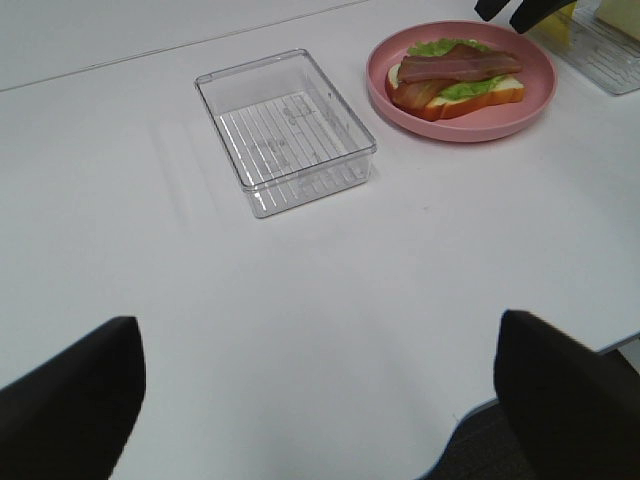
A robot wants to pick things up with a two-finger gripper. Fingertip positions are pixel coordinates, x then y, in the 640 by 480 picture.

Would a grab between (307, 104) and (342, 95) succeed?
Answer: Yes

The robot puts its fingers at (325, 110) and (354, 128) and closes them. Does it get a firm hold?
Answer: No

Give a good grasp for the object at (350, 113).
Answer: [[314, 122], [360, 112]]

